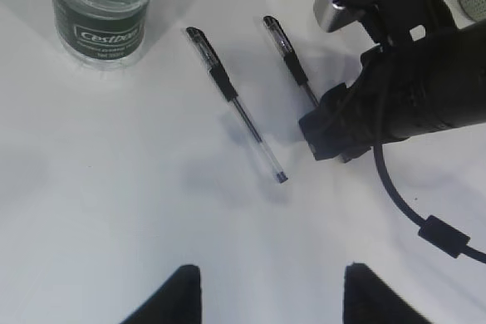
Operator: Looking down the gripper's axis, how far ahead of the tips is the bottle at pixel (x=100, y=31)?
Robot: Around 17.0 cm forward.
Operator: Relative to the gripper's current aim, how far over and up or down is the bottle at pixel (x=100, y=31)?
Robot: 10.5 cm left and 7.1 cm up to line up with the bottle at pixel (x=100, y=31).
